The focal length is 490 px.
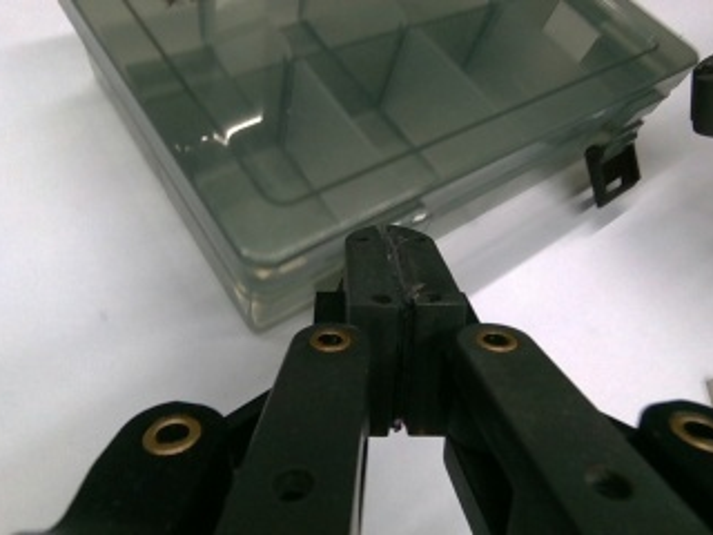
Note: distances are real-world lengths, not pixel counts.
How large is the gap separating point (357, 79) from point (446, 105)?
0.115ft

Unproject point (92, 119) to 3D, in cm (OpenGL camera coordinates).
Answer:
(-9.7, 5.5, -17.6)

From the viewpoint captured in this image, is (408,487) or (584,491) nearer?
(584,491)

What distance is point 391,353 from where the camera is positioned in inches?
2.67

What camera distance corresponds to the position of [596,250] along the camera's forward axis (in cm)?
19.6

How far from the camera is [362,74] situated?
0.178 metres

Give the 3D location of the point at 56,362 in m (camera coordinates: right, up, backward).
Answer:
(-0.084, -0.027, -0.134)

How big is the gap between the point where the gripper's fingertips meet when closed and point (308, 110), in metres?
0.059

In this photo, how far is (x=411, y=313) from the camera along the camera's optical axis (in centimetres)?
6.7

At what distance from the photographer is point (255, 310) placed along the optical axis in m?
0.134

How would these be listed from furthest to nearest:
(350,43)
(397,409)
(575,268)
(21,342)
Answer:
(575,268) → (350,43) → (21,342) → (397,409)

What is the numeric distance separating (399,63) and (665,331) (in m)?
0.143

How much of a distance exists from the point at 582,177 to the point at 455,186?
0.359 ft

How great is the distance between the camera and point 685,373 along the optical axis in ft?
0.580

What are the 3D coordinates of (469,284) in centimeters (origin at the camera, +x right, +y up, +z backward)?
(4.1, -0.6, -17.5)

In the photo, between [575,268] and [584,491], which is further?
[575,268]

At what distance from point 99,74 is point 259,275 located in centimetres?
12.7

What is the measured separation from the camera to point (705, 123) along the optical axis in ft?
0.564

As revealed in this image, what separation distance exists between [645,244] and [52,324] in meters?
0.222

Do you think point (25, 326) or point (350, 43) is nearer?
point (25, 326)

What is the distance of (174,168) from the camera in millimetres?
123

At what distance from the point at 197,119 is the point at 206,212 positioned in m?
0.030

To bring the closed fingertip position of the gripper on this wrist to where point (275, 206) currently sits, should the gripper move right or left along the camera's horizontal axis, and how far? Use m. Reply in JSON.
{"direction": "left", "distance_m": 0.028}

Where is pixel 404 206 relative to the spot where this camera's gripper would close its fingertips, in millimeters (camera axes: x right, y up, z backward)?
(4, 18, -15)

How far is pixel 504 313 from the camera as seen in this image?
0.173m

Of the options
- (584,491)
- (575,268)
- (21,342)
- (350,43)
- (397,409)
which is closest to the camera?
(584,491)

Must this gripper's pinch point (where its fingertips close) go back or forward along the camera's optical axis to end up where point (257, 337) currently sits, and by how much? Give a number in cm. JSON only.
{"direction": "forward", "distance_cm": 3.8}
